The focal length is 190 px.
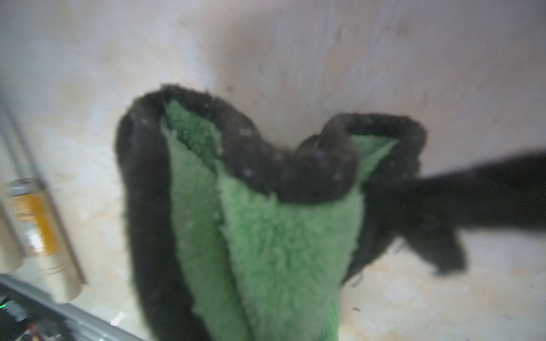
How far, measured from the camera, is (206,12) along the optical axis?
83 mm

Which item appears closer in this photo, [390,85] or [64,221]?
[390,85]

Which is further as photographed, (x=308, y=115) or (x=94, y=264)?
(x=94, y=264)

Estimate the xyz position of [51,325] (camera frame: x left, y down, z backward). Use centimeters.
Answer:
(33.9, 20.8, -29.6)

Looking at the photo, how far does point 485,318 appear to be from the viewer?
0.327 ft

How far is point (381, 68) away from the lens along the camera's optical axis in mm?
73

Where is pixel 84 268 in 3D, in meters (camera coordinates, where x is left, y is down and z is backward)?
(0.212, 0.092, -0.218)

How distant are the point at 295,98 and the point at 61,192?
22.1 centimetres

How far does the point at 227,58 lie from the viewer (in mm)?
88

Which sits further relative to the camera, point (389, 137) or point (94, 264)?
point (94, 264)

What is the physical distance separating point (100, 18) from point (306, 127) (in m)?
0.118

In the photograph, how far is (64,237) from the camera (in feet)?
0.667

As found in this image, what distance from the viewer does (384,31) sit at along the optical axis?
69 mm

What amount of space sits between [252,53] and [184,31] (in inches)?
1.35

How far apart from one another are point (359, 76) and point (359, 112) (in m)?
0.013

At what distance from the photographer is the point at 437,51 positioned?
0.067 m

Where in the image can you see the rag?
(280, 236)

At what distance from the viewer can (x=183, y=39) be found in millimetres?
90
